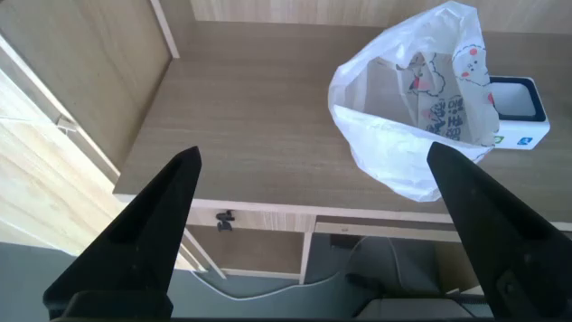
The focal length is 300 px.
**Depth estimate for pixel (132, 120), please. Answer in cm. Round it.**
54 cm.

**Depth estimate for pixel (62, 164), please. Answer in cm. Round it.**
48 cm.

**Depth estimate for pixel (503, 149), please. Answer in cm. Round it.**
51 cm.

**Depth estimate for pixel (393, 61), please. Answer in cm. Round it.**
58 cm.

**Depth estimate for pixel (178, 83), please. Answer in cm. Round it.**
60 cm.

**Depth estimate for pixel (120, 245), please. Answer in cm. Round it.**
8 cm.

